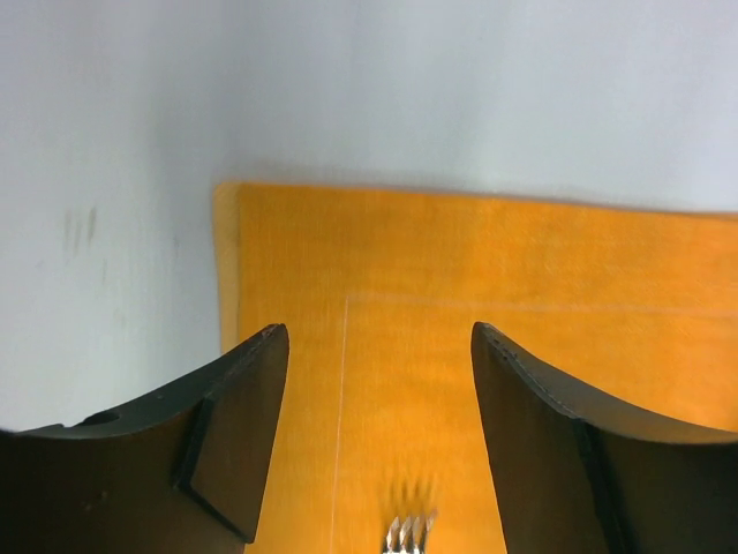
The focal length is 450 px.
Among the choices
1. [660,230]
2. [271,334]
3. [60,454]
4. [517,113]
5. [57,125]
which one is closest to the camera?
[60,454]

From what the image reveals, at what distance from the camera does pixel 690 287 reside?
0.727 feet

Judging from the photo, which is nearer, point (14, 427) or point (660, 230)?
point (14, 427)

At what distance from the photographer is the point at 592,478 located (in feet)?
0.212

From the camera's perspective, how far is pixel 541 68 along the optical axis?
18.4cm

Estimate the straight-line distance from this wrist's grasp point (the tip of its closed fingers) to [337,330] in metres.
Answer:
0.053

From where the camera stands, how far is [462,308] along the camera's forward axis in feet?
0.673

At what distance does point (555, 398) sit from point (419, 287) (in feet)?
0.384

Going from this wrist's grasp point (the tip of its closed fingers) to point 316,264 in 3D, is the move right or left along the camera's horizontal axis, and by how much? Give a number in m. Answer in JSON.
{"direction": "left", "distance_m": 0.026}

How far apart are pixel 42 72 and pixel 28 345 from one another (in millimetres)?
105

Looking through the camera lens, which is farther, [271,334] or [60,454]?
[271,334]

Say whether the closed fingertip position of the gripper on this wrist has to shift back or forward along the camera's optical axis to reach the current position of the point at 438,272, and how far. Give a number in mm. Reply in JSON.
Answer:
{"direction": "forward", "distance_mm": 50}

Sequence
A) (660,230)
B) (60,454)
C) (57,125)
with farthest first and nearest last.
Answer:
(660,230), (57,125), (60,454)

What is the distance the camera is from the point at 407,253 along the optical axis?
0.640 feet

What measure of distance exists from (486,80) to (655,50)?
0.251 feet

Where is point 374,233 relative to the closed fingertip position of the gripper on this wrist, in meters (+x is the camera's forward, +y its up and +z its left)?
(0.041, 0.038, 0.001)

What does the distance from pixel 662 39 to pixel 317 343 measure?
197mm

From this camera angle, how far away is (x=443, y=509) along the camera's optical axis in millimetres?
232

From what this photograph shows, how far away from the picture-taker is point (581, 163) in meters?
0.198

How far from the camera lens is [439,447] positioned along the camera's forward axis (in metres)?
0.222

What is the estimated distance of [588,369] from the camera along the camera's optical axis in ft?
0.738

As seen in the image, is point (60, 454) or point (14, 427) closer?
point (60, 454)

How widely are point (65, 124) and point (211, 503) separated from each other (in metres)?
0.150

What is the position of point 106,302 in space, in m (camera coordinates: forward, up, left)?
(0.181, -0.010, 0.109)

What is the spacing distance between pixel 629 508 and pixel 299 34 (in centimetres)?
17.4

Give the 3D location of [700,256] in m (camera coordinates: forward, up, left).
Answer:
(0.218, 0.010, -0.159)

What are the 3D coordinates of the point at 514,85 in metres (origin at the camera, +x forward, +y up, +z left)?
(0.184, 0.079, -0.058)
